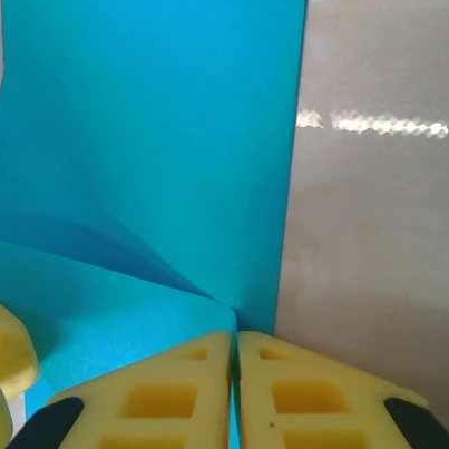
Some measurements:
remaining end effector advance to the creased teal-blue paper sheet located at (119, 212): 26 millimeters
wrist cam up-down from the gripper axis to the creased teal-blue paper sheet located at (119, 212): up 20 millimeters
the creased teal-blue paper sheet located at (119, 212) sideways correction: left 29 millimeters
